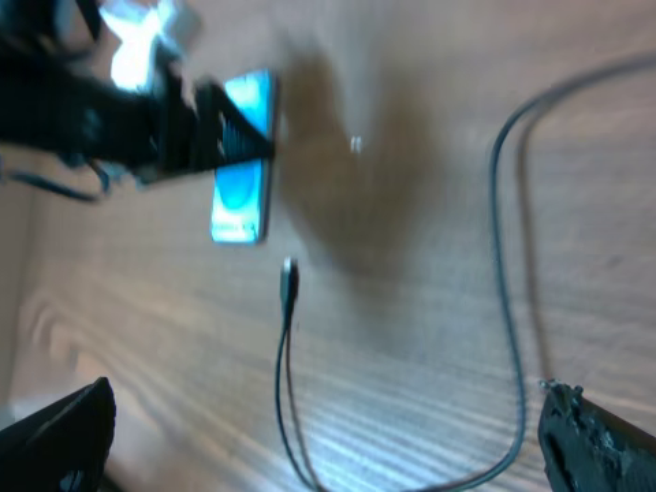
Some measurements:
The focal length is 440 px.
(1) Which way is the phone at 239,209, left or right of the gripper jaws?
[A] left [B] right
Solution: [A]
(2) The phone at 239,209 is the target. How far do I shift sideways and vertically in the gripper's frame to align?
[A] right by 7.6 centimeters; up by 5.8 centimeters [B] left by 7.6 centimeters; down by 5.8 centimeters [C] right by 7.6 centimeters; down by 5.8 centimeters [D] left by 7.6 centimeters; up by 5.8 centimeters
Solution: [B]
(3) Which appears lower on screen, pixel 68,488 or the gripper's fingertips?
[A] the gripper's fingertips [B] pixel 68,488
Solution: [B]
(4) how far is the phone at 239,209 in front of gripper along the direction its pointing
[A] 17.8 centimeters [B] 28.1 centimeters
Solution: [B]
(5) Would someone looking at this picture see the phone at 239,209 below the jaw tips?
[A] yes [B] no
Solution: [B]
